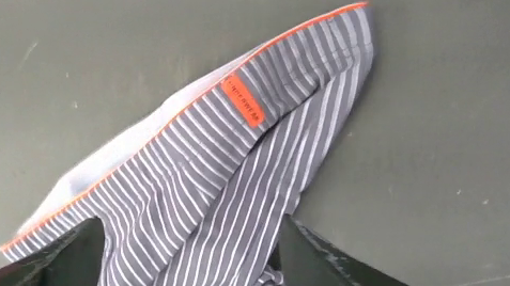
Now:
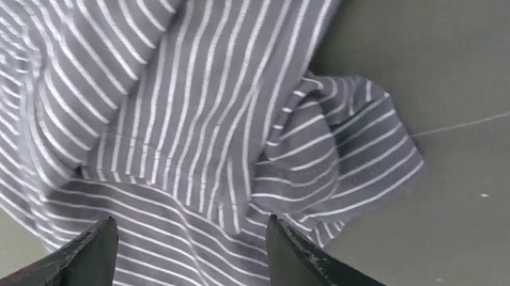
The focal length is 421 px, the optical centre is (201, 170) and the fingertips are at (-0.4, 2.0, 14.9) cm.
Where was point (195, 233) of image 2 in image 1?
out of view
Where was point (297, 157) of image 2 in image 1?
out of view
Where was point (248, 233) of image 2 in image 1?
out of view
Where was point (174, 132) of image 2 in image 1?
out of view
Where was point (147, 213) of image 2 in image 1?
out of view
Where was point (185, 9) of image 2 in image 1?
[198, 229]
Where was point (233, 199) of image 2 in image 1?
out of view
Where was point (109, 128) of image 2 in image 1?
out of view
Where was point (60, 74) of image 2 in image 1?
[123, 257]
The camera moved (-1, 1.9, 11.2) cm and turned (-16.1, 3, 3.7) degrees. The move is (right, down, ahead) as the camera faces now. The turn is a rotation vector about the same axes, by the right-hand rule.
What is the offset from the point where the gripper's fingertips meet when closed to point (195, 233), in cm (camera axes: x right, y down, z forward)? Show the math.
In image 1: out of view, so can't triangulate
Depth by eye ≈ 19.7 cm
Right of the camera = (x - centre x) · depth / focal length = (195 - 201) · 19.7 / 421 = -0.3 cm
Down from the camera = (y - centre y) · depth / focal length = (233 - 170) · 19.7 / 421 = 2.9 cm
From the fingertips = (right, down, depth) - fingertips = (-0.3, 2.9, 19.7) - (-0.4, 2.0, 14.9) = (0.1, 0.9, 4.8) cm
Between the fingers? no
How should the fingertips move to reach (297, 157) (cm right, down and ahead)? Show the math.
In image 1: out of view, so can't triangulate
Depth by eye ≈ 15.9 cm
Right of the camera = (x - centre x) · depth / focal length = (297 - 201) · 15.9 / 421 = 3.6 cm
Down from the camera = (y - centre y) · depth / focal length = (157 - 170) · 15.9 / 421 = -0.5 cm
From the fingertips = (right, down, depth) - fingertips = (3.6, -0.5, 15.9) - (-0.4, 2.0, 14.9) = (4.0, -2.5, 1.0) cm
Between the fingers? no
